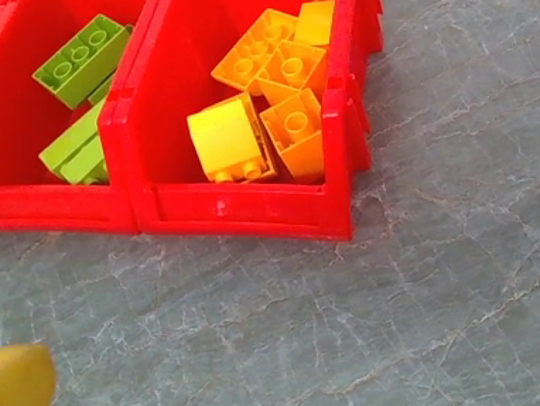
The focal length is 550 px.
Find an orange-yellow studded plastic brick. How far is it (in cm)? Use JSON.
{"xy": [243, 62], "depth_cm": 35.4}
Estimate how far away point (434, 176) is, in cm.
31.0
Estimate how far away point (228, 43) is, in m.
0.38
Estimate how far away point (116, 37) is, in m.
0.37
